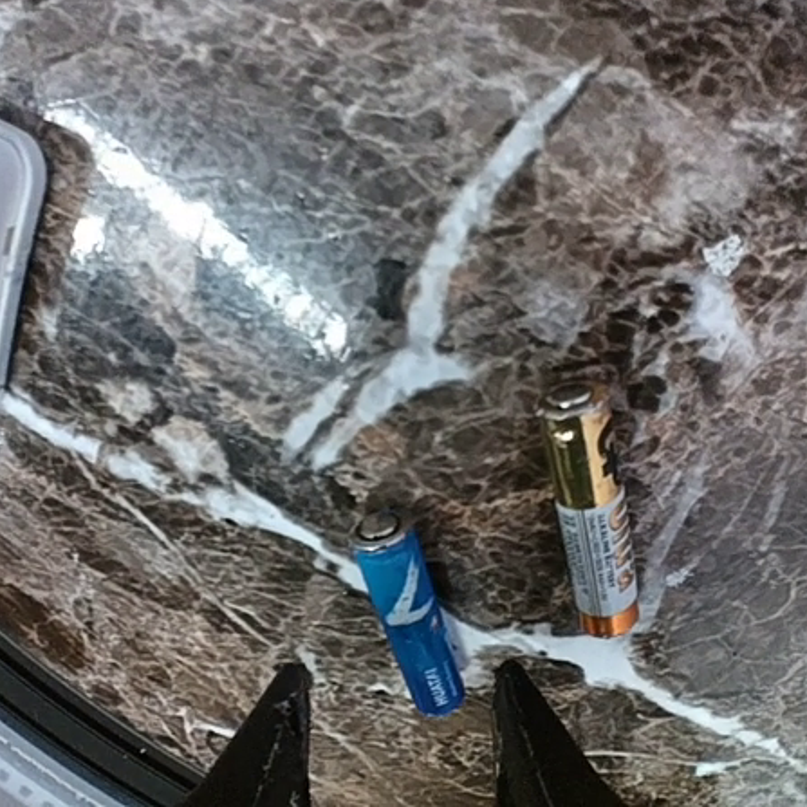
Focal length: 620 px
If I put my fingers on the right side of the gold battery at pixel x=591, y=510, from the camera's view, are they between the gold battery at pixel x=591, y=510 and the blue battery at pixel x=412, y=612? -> no
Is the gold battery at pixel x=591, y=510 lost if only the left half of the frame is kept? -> yes
